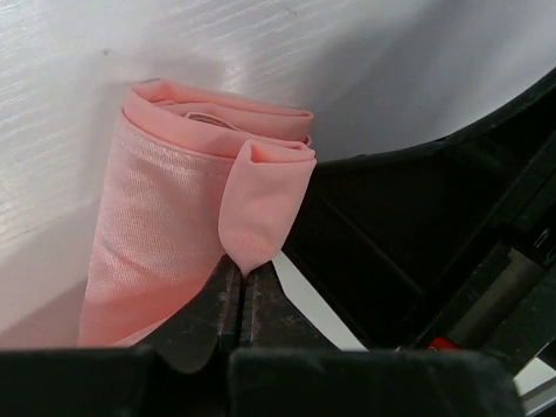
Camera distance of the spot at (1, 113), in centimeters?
about 13.8 centimeters
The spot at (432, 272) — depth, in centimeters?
about 12.5 centimeters
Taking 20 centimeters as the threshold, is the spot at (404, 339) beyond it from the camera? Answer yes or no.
no
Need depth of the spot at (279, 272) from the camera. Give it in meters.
about 0.210 meters
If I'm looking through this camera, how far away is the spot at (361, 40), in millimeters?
about 170 millimeters
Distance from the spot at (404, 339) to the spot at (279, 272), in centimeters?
about 9.1 centimeters
